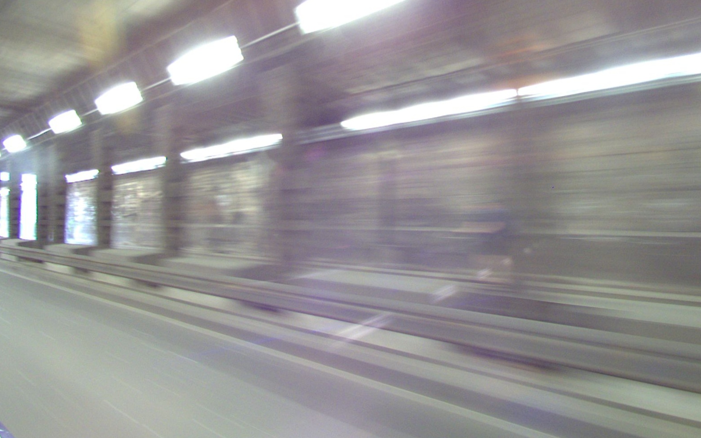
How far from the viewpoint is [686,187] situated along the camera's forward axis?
27.1 ft

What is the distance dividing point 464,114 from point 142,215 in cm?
1828

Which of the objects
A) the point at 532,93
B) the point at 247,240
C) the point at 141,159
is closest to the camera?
the point at 532,93

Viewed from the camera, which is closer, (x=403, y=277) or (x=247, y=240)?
(x=403, y=277)

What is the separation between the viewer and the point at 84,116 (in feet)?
37.4

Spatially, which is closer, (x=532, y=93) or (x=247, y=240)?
(x=532, y=93)

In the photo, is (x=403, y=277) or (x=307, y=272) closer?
(x=403, y=277)

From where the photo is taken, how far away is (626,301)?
8.42 metres

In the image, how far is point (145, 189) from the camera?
899 inches

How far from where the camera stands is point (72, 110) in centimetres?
1154

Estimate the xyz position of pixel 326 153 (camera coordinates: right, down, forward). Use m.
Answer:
(-0.78, -2.08, 14.40)

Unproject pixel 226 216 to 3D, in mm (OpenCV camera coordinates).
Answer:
(-5033, -132, 18044)

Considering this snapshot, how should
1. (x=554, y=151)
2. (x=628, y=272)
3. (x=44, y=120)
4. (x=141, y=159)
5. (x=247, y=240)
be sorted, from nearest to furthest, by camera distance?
(x=628, y=272) → (x=554, y=151) → (x=44, y=120) → (x=247, y=240) → (x=141, y=159)

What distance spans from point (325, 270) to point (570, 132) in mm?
7536

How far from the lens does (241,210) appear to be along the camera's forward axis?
1740 cm

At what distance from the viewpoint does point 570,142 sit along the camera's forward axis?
9609 mm

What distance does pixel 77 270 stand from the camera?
10.4 meters

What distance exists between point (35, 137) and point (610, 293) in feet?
54.4

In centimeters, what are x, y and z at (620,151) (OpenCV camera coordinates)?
(545, -132, 902)

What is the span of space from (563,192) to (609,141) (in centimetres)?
133

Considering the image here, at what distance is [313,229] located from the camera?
14.7 metres

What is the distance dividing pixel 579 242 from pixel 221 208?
13370mm

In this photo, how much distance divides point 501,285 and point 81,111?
11230 mm
